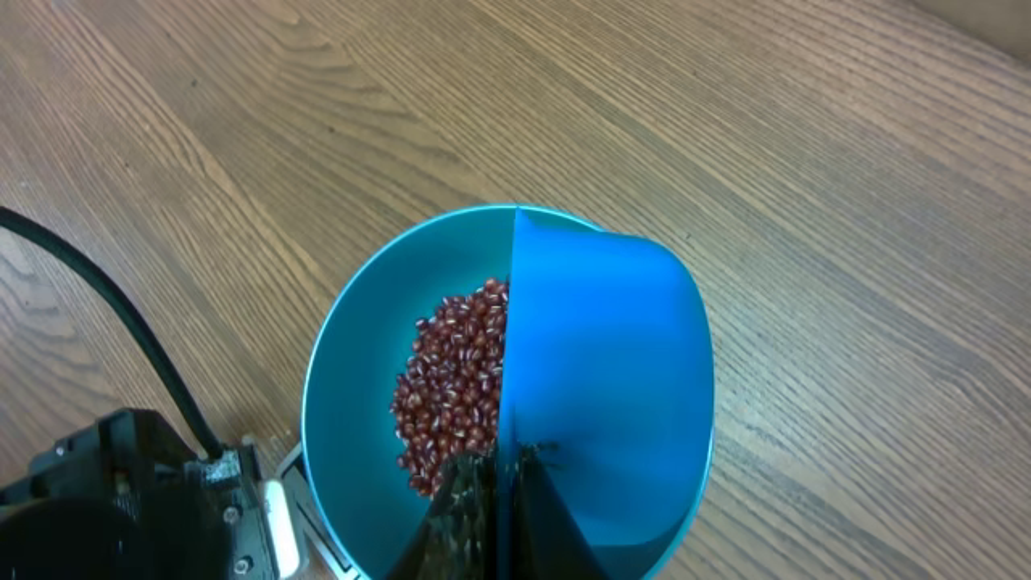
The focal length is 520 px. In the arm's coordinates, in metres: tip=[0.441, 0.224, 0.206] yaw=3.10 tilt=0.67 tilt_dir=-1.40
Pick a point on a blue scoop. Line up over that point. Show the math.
Blue scoop: pixel (606, 387)
Spot straight below the gripper: (572, 429)
Error right in the image ~ 0.018 m
Error up in the image ~ 0.016 m
Image right, in the arm's axes = (cos(yaw), sin(yaw)) = (cos(3.10), sin(3.10)) = (-0.999, 0.042)
Image up, in the arm's axes = (-sin(yaw), cos(yaw)) = (-0.042, -0.999)
Move = error right * image right + error up * image up = 0.018 * (-0.999, 0.042) + 0.016 * (-0.042, -0.999) = (-0.019, -0.015) m
New position = tip + move = (0.441, 0.224) + (-0.019, -0.015) = (0.422, 0.209) m
Distance to move = sqrt((-0.019)**2 + (-0.015)**2) = 0.024 m
Already lined up (within 0.02 m)? 0.024 >= 0.02, so no
